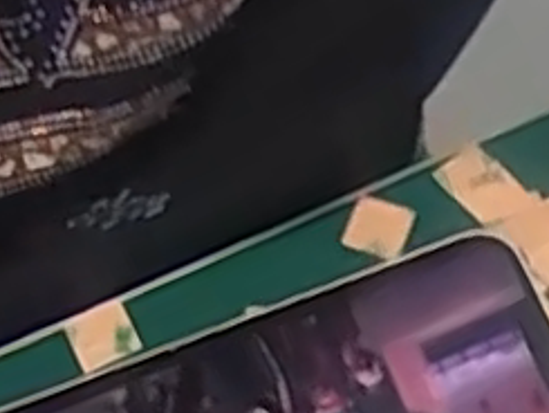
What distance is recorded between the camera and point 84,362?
321mm

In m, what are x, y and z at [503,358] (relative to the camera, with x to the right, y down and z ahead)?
(0.054, 0.036, 0.299)

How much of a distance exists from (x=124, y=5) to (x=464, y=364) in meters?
0.113

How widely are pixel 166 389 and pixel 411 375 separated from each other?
0.058 metres

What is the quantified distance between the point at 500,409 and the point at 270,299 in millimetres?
66

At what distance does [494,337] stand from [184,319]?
0.077m

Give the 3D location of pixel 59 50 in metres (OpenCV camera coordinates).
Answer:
(-0.048, -0.035, 0.293)

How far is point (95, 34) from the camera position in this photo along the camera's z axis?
0.946 feet

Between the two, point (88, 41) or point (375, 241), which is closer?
point (88, 41)

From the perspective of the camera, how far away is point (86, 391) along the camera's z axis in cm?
30.8

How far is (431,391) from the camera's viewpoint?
11.67 inches

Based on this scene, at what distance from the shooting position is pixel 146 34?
285mm

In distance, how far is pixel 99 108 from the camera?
30.3 cm

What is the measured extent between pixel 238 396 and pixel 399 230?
0.203ft

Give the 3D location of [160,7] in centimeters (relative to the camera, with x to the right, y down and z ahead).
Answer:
(-2.4, -4.3, 28.0)

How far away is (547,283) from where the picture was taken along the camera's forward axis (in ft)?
1.033

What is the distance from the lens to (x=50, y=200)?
1.135ft

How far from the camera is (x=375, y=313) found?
0.308 m

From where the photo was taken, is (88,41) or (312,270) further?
(312,270)

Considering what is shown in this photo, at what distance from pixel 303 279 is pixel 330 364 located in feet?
0.097

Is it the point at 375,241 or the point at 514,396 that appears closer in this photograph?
the point at 514,396
